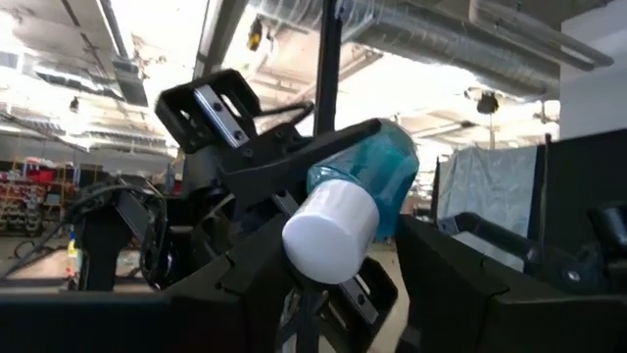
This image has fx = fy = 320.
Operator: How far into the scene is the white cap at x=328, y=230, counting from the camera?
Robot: It's about 0.087 metres away.
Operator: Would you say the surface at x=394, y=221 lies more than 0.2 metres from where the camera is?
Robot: Nope.
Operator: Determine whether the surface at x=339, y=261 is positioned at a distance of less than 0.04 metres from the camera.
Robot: Nope.
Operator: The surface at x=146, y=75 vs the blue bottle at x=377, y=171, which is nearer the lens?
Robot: The closer one is the blue bottle at x=377, y=171.
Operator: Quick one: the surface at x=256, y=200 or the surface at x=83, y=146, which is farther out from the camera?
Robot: Looks like the surface at x=83, y=146.
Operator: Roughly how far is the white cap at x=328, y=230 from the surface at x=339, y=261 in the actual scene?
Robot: It's about 0.009 metres.
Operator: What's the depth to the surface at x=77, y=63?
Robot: Its depth is about 4.149 metres.
